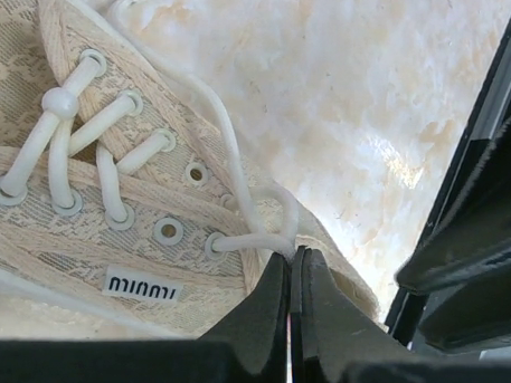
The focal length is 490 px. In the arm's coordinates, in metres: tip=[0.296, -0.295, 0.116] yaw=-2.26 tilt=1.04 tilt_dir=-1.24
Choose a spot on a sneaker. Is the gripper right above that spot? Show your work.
Sneaker: pixel (22, 170)
Where the gripper would land: (253, 252)
Error right in the image ≈ -0.067 m
Error up in the image ≈ 0.028 m
Image right, in the arm's axes = (cos(yaw), sin(yaw)) = (cos(-2.26), sin(-2.26)) = (-0.636, -0.772)
Image up, in the arm's axes = (-sin(yaw), cos(yaw)) = (0.772, -0.636)
Move = error right · image right + error up · image up = -0.067 · (-0.636, -0.772) + 0.028 · (0.772, -0.636) = (0.064, 0.034) m
New position = tip + move = (0.296, -0.295) + (0.064, 0.034) = (0.360, -0.261) m
Length of the move = √(0.064² + 0.034²) = 0.072 m
Lined up (within 0.02 m)? 0.072 ≥ 0.02, so no
